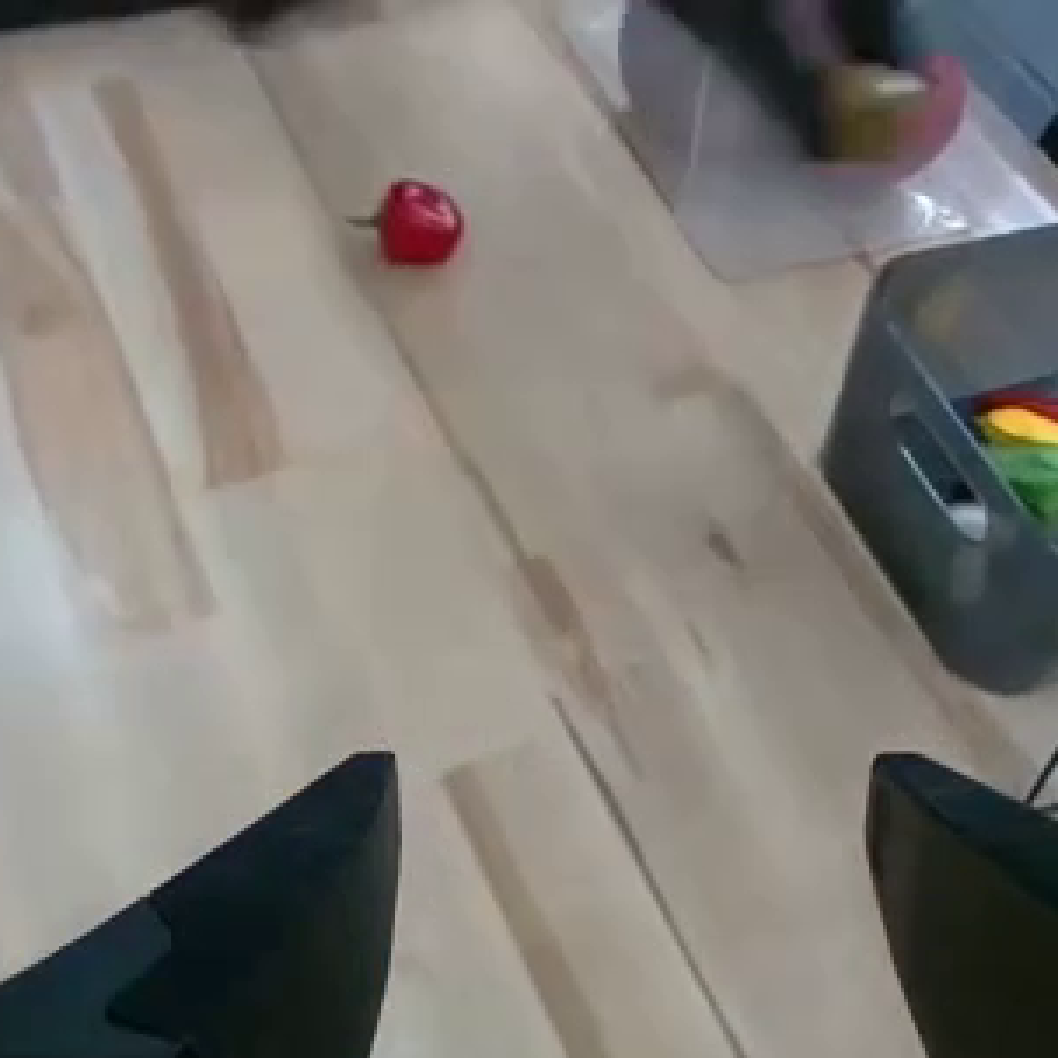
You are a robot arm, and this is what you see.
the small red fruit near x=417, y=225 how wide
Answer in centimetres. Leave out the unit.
3.4
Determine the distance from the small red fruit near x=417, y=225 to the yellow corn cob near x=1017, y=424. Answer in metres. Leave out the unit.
0.246
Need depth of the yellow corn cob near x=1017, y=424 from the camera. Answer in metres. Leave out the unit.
0.433
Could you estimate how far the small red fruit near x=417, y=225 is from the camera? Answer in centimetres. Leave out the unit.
45.1
